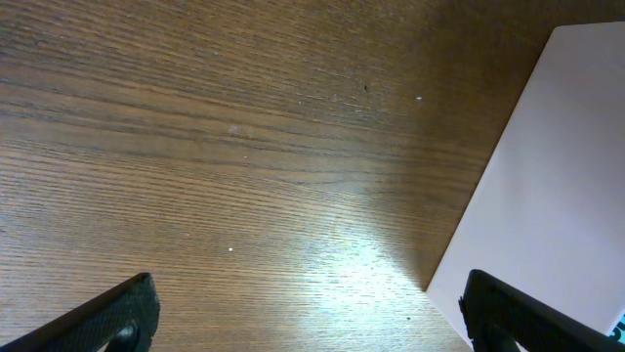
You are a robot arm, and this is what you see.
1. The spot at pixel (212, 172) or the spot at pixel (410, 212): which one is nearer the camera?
the spot at pixel (212, 172)
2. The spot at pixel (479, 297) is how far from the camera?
about 8.7 cm
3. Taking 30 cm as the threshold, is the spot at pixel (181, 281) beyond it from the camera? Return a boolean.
false
